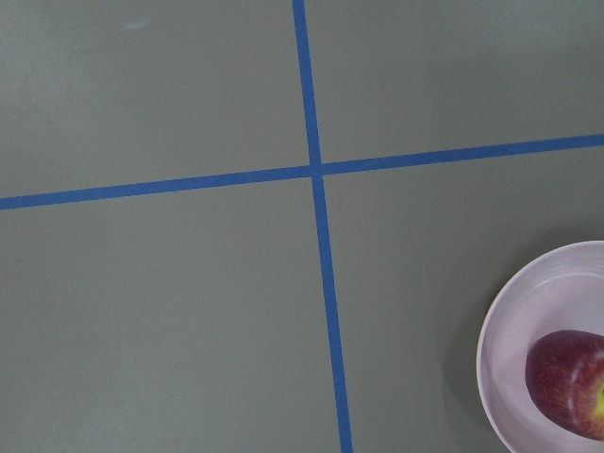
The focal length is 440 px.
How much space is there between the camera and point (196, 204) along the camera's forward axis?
0.378 m

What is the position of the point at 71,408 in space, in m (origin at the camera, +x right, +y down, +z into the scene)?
(-0.199, 0.155, 0.377)

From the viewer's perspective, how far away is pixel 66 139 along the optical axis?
0.378m

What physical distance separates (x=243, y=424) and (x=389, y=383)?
13.0 cm

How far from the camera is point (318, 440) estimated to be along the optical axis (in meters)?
0.376

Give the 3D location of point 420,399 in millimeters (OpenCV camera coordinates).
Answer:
(102, 147, 377)

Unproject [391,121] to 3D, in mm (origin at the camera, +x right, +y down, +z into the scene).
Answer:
(77, -93, 378)

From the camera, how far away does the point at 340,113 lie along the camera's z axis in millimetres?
378

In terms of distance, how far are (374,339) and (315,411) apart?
80 mm

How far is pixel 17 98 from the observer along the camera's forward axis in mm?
379

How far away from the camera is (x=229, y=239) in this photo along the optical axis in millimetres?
377

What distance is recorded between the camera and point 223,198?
378mm

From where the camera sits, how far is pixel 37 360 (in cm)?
37.7

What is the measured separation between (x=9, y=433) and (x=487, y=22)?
0.547m

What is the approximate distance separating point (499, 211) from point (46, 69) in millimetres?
411

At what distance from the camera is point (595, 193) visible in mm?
377

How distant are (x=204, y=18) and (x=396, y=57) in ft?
0.557
